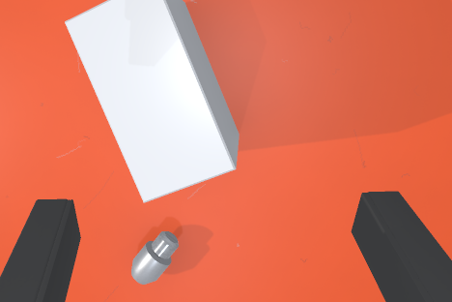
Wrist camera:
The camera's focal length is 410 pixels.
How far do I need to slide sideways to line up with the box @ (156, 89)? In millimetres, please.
left 19 mm
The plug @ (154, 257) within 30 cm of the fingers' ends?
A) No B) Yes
B) Yes
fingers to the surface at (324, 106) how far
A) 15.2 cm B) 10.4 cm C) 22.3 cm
A) 15.2 cm
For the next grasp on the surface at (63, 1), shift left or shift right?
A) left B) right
A) left
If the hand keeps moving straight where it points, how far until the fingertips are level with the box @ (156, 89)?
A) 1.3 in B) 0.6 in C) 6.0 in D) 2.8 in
D) 2.8 in
